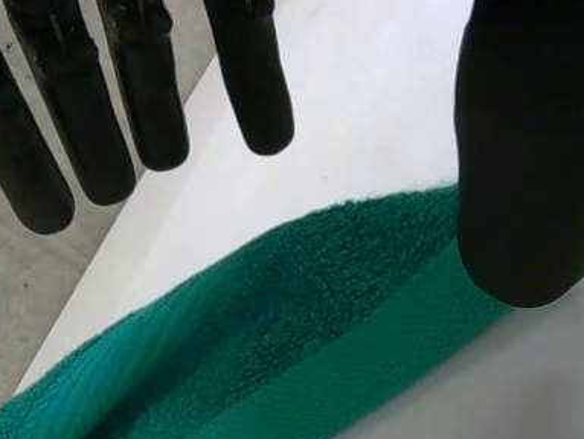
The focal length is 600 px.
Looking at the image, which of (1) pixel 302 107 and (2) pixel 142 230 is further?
(2) pixel 142 230

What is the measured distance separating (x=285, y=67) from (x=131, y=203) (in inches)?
8.81

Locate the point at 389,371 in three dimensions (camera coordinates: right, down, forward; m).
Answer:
(0.022, 0.035, 0.137)

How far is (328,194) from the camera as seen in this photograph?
0.229m

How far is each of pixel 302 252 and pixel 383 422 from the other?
0.052m

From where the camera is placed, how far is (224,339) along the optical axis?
0.561 feet

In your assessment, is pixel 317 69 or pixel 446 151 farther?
pixel 317 69

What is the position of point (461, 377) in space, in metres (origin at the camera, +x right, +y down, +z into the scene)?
(0.035, 0.033, 0.125)

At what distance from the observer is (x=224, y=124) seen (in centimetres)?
43.0

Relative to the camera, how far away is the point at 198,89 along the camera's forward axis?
0.630 metres

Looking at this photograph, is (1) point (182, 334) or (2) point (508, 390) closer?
(2) point (508, 390)

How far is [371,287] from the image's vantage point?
0.483 feet

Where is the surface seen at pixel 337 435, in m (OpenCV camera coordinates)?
(0.011, 0.051, 0.139)

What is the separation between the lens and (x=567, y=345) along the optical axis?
111 mm

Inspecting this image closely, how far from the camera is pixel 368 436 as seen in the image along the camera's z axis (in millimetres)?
132

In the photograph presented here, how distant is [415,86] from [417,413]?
138 mm

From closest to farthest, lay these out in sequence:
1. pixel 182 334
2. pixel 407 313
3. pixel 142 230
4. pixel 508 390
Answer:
pixel 508 390
pixel 407 313
pixel 182 334
pixel 142 230

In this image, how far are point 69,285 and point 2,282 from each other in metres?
0.057

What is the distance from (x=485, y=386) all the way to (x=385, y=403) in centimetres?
2.5

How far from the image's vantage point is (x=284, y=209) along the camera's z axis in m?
0.252

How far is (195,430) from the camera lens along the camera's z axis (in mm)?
161

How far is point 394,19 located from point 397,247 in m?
0.172

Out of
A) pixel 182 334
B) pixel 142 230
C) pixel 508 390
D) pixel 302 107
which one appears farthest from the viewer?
pixel 142 230
